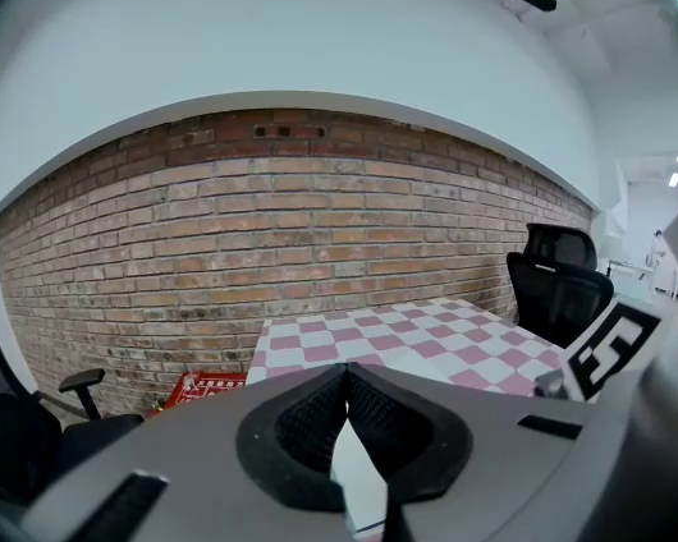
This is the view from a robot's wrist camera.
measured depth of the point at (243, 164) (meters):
0.52
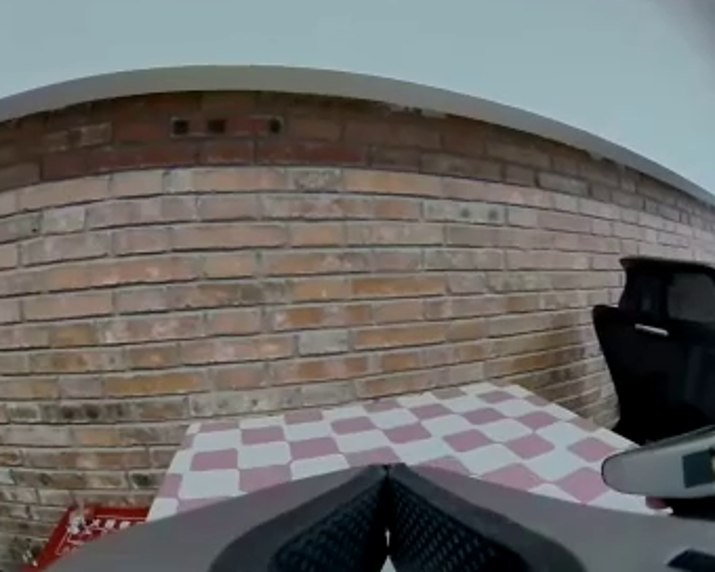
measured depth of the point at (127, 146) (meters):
0.56
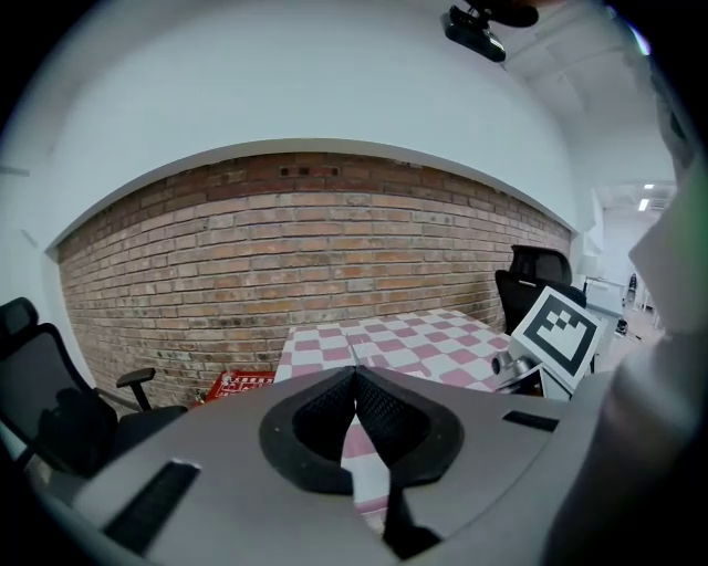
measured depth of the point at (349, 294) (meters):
0.69
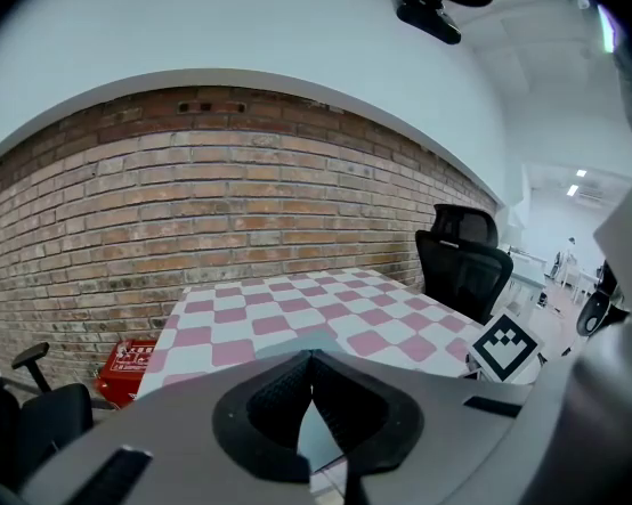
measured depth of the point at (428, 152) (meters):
0.89
